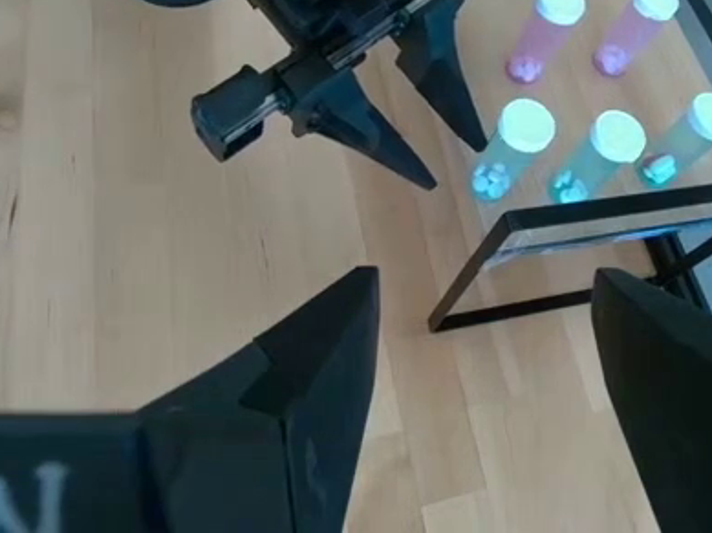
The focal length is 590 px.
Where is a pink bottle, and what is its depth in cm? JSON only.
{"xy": [560, 4], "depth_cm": 32.4}
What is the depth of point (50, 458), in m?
0.034
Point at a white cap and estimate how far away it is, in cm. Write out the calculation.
Position in the image: (528, 121)
Edges: (507, 106), (547, 146)
Apparent size = √((547 - 507)² + (146 - 106)²) = 57 px
Real size ≈ 2.7 cm
Depth = focal length · real size / apparent size = 590 · 2.7 / 57 = 27.9 cm
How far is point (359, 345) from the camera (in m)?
0.092
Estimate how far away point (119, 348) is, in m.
0.388
